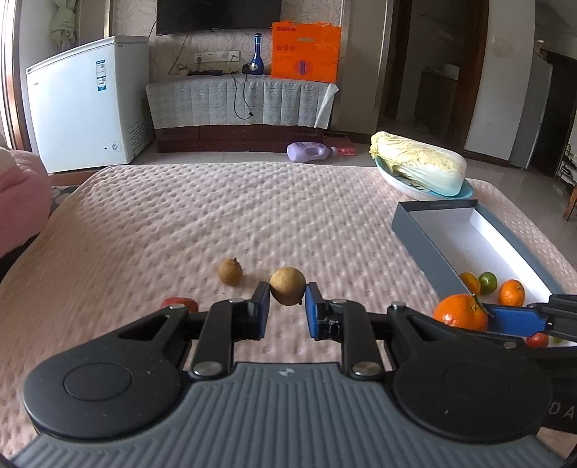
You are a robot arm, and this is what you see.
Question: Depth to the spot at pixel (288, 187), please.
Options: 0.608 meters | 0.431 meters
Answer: 0.431 meters

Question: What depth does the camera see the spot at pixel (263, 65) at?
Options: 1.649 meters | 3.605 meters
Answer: 1.649 meters

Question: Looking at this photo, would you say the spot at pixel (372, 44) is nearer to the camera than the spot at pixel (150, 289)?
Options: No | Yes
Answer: No

